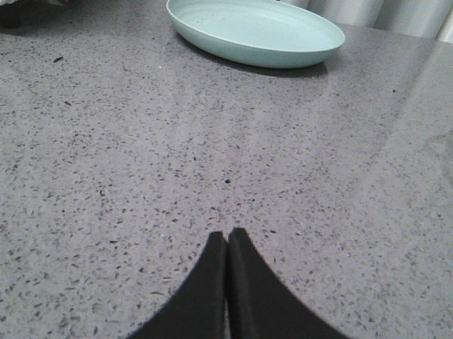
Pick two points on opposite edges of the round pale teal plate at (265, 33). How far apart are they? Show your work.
Physical size ≈ 18.8 cm
Edge pixels: (180, 33), (343, 33)
Size in pixels = 343 - 180 = 163 px
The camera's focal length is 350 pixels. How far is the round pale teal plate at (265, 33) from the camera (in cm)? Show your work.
Depth = focal length × physical size / size in pixels = 350 × 18.8 / 163 = 40.4 cm
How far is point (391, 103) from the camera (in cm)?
34.3
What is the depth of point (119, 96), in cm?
26.8
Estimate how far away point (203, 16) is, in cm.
44.3
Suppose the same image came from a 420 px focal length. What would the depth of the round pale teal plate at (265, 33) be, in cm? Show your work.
Depth = focal length × physical size / size in pixels = 420 × 18.8 / 163 = 48.4 cm
